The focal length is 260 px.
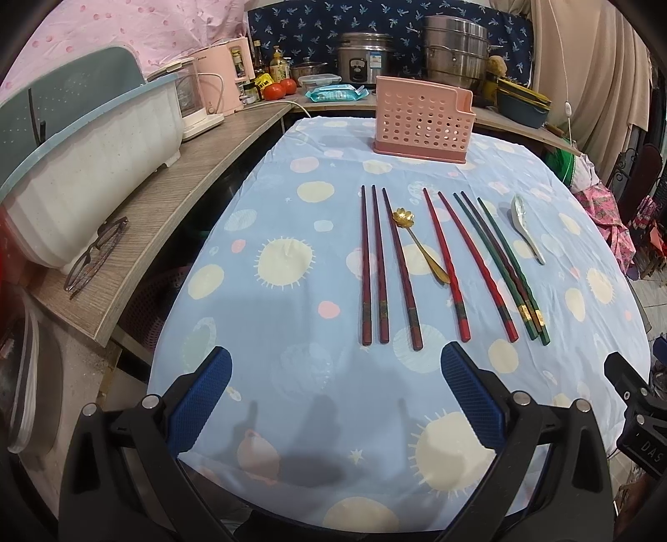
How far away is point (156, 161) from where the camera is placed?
33.9 centimetres

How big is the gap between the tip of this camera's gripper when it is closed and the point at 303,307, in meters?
0.105

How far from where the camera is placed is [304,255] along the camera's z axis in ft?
0.896

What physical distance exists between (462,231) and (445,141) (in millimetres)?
219

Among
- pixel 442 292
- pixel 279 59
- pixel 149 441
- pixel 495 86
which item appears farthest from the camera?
pixel 279 59

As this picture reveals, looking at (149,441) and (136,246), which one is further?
(136,246)

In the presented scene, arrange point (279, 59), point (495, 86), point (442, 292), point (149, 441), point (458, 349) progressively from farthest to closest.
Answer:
point (279, 59)
point (495, 86)
point (442, 292)
point (458, 349)
point (149, 441)

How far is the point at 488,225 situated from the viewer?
0.298 meters

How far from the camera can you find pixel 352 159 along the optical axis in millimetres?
409

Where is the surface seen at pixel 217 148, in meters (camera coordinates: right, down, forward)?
(-0.220, -0.229, 0.408)

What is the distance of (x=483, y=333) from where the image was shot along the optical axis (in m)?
0.202

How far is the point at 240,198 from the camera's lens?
1.177 feet

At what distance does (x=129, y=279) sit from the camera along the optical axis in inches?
8.12

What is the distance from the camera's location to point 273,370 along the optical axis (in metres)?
0.193

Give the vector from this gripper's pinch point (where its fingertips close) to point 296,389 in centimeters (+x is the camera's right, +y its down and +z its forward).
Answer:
(-2.9, 5.7, 5.1)

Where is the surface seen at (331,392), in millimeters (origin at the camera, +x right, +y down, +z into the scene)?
(-2, 93, 180)

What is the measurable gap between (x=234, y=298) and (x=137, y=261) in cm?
12.3

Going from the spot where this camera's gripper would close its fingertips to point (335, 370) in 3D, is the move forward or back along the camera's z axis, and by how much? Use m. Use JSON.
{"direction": "forward", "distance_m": 0.061}

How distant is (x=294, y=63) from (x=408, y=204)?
4.067 ft

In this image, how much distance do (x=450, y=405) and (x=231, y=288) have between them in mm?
231

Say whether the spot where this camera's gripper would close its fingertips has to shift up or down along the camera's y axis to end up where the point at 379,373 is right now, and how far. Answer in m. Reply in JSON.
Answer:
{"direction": "down", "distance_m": 0.046}

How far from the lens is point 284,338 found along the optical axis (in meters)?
0.211

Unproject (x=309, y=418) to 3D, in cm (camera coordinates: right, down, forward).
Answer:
(-1.8, 10.9, 16.6)

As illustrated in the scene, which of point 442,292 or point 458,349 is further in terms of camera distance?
point 442,292

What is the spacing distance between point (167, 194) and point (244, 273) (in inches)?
7.65

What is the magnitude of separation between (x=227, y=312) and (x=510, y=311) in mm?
283

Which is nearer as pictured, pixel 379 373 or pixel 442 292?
pixel 379 373
